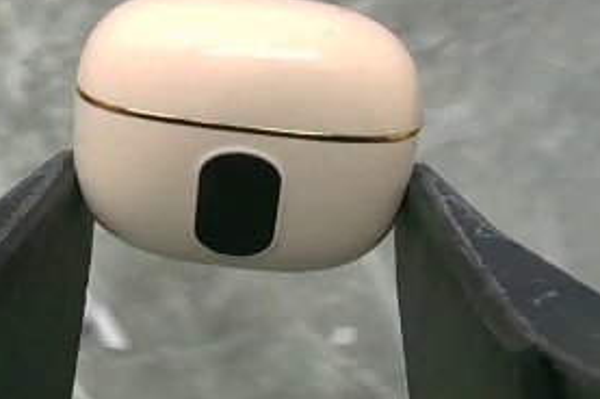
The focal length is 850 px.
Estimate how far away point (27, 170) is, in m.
0.34
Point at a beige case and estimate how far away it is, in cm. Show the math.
Position in the image: (248, 122)
Endpoints: (76, 107), (415, 152)
Apparent size = sqrt((415 - 76)^2 + (152 - 107)^2) = 342 px
True size: about 5.2 cm
Depth = focal length * true size / apparent size = 850 * 5.2 / 342 = 12.9 cm
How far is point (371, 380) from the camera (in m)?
0.31
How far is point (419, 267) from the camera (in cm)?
12.1
